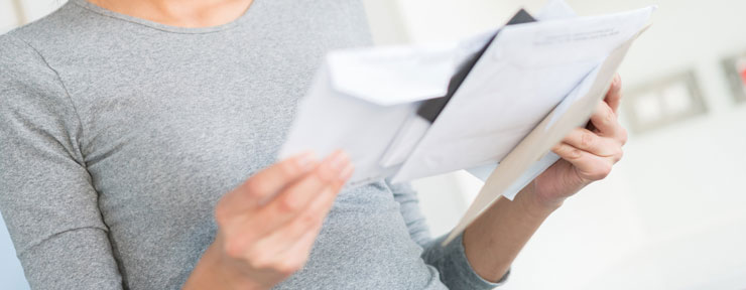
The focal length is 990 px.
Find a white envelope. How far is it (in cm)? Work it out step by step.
Pixel: (372, 101)
Edge pixels: (279, 157), (487, 34)
Apparent size = √((487 − 279)² + (157 − 34)²) = 242 px
True size ≈ 21.0 cm
Depth = focal length × true size / apparent size = 990 × 21.0 / 242 = 85.9 cm
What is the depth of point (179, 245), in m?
1.223
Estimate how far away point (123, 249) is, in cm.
124.1
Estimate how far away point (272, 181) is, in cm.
85.6
